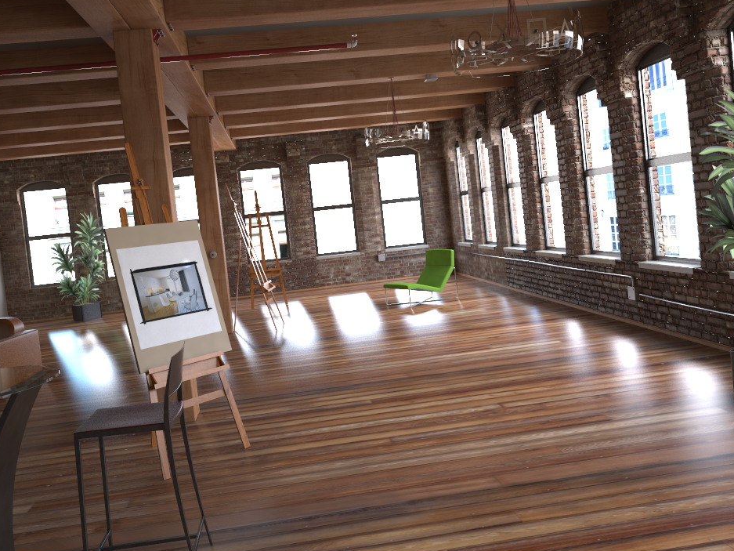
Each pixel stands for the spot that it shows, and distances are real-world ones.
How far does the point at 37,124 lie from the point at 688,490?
8.98 m

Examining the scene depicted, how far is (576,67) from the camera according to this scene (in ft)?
26.3

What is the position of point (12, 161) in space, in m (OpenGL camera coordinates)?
(-7.16, 2.30, -13.80)

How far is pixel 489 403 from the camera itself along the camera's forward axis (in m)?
5.19

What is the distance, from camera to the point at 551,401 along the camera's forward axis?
5.08 metres

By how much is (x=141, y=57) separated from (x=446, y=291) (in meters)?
7.85

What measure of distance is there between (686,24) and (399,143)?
3.91 metres

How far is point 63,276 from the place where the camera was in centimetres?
1428

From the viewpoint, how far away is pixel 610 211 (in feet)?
26.7

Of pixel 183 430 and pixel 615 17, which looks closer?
pixel 183 430

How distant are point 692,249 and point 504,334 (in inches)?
83.3

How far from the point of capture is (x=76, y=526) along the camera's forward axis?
372 cm

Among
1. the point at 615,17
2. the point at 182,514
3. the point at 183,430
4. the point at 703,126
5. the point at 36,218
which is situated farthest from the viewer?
the point at 36,218

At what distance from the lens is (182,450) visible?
4.82m

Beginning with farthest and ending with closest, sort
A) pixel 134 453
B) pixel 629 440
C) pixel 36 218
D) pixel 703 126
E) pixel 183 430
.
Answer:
1. pixel 36 218
2. pixel 703 126
3. pixel 134 453
4. pixel 629 440
5. pixel 183 430

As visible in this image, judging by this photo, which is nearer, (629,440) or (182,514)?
(182,514)

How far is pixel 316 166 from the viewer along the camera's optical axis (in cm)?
1480

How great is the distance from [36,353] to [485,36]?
634 centimetres

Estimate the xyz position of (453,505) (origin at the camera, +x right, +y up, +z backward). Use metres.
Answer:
(0.43, -1.14, -3.52)

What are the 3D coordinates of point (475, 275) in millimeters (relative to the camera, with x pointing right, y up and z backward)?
(2111, 5, -13626)

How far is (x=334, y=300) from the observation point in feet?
41.0

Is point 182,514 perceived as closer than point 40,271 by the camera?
Yes

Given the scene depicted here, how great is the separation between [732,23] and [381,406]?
166 inches
